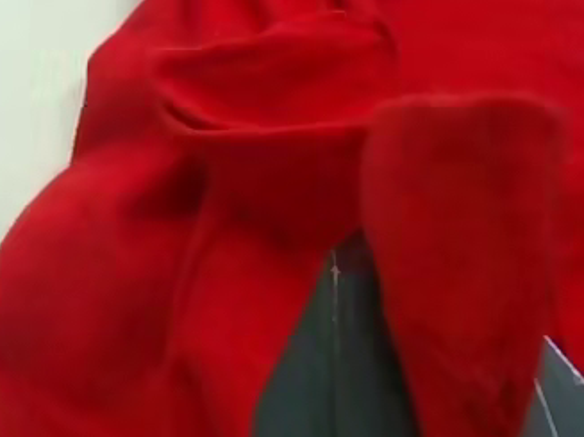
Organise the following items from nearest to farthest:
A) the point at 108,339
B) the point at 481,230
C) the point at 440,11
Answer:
the point at 481,230
the point at 108,339
the point at 440,11

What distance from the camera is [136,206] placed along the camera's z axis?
149 millimetres

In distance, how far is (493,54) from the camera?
0.621 feet

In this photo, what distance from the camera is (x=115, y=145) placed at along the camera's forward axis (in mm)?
159

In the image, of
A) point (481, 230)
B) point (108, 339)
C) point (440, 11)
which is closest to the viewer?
point (481, 230)

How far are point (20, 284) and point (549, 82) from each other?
0.457 ft

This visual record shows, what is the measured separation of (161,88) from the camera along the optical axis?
0.516ft

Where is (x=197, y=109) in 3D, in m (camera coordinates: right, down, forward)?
(-0.021, -0.024, 0.156)

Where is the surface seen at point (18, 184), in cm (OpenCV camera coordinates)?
(-6.8, -0.9, 17.7)

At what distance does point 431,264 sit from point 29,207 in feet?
0.407

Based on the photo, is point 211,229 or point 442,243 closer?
point 442,243

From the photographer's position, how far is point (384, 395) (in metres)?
0.062

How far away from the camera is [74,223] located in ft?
0.477

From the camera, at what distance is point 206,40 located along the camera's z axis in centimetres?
17.7

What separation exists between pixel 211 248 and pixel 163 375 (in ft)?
0.089

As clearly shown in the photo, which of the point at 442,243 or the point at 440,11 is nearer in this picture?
the point at 442,243

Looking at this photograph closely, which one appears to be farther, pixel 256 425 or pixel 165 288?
pixel 165 288

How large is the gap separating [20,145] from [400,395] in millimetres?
151

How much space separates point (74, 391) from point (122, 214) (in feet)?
0.118

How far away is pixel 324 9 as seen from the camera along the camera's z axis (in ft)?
0.623

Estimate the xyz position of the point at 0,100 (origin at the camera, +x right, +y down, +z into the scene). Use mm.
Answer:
(-80, -33, 195)

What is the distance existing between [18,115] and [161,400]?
99 mm

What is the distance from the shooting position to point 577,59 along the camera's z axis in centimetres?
19.1
